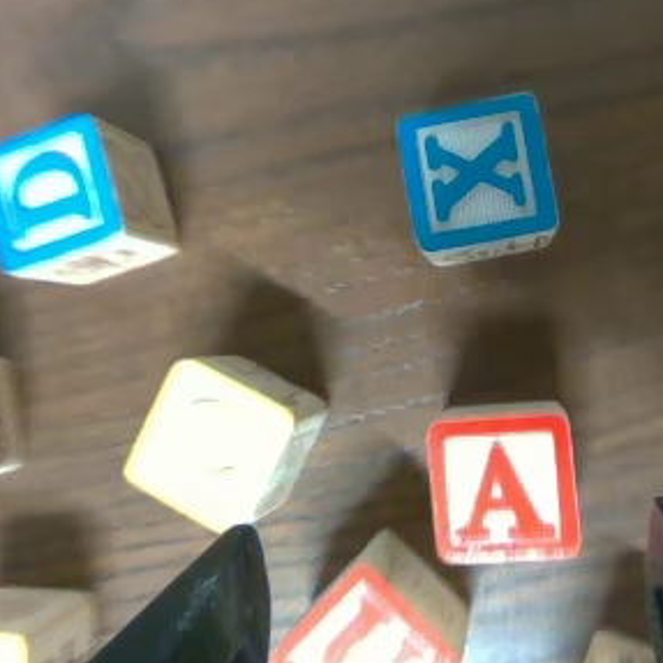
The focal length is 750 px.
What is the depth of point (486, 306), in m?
0.188
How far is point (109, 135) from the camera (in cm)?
17.5
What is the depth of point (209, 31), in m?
0.200
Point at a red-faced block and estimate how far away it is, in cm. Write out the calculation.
Pixel: (500, 449)
Endpoints: (498, 407), (507, 560)
Apparent size = sqrt((507 - 498)**2 + (560 - 407)**2) = 153 px
Actual size ~ 3.1 cm
Depth = focal length * actual size / apparent size = 750 * 3.1 / 153 = 15.2 cm
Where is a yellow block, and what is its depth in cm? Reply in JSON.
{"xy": [234, 423], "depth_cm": 16.1}
